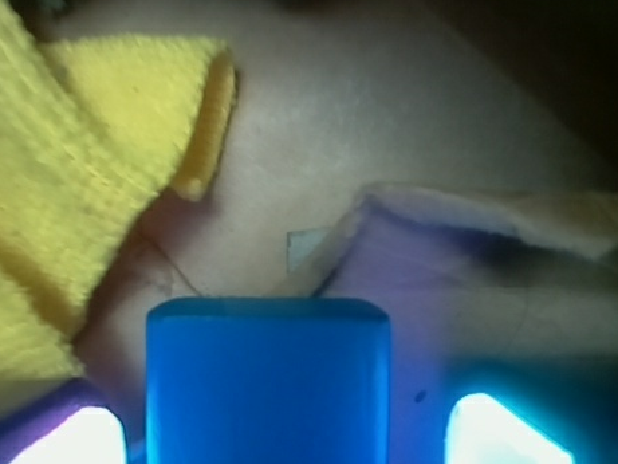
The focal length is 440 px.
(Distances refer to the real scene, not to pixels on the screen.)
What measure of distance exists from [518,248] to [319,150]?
36 millimetres

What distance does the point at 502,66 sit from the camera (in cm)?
7.7

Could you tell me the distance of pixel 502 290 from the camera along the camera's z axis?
72 millimetres

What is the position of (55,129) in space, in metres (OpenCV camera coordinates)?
(-0.034, -0.014, 0.057)

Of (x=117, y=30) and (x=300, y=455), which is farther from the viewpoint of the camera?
(x=117, y=30)

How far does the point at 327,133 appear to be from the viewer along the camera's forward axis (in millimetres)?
79

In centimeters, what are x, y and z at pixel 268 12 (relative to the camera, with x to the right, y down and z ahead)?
(-0.7, -4.0, 8.1)

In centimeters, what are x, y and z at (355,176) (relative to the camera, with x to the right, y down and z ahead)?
(0.8, -1.0, 7.8)

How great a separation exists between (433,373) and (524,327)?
0.053 feet

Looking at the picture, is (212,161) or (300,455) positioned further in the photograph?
(212,161)

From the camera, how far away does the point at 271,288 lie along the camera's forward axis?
7.8cm

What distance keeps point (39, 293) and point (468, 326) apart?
0.070m

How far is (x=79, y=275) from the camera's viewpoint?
6.5 cm

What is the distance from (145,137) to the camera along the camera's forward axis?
64 mm

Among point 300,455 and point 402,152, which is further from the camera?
point 402,152

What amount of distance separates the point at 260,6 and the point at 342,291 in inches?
2.13

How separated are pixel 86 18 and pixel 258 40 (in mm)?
36

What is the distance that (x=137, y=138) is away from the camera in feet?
0.210

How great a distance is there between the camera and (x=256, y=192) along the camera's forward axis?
79mm

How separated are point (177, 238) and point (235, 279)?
1.3 cm

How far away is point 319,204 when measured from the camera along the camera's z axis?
79mm
